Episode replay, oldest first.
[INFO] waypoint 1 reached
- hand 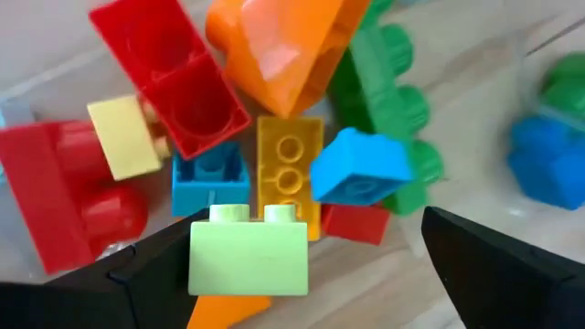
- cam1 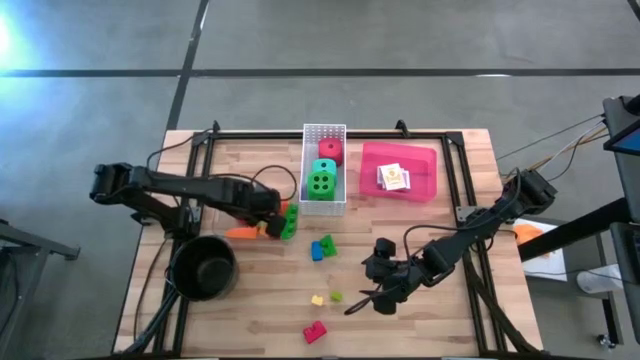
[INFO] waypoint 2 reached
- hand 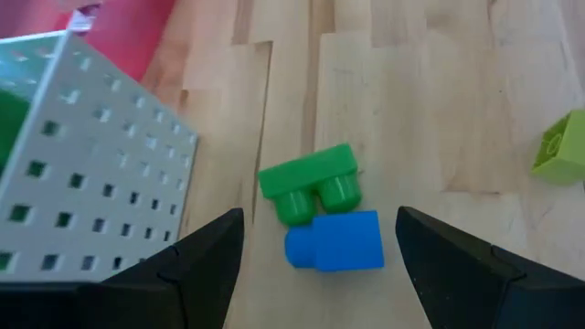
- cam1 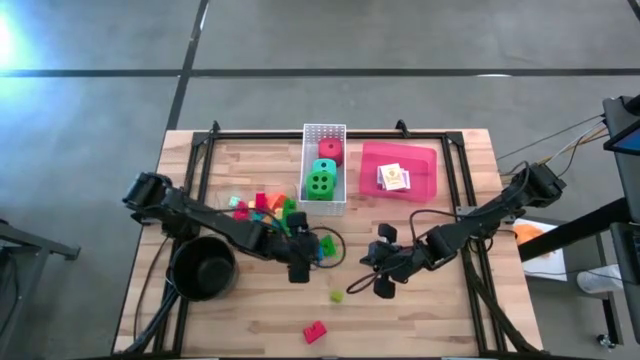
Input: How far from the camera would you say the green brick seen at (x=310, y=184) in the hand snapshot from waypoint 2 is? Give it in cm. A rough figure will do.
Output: 19 centimeters, roughly.
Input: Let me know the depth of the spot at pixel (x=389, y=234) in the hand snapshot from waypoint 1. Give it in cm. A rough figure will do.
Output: 19 centimeters from the camera.
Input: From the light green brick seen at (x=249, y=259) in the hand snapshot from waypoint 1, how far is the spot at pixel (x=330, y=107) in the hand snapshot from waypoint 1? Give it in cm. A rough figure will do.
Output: Just about 11 centimeters.
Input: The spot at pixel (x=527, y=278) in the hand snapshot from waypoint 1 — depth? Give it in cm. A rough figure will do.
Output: Roughly 6 centimeters.
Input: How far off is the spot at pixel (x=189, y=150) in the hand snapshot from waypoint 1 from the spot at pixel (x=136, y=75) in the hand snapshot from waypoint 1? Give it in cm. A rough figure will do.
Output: Estimated: 3 centimeters.
